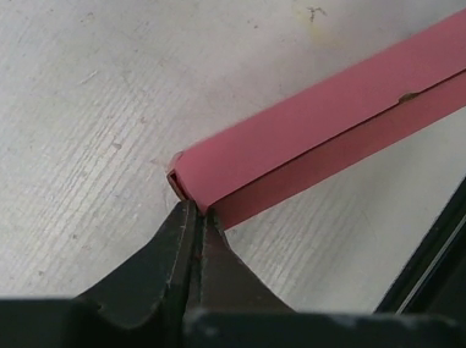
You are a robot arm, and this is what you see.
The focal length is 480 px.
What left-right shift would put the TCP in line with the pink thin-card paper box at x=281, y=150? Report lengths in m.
0.025 m to the right

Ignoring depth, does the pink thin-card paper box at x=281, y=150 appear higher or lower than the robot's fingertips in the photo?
higher

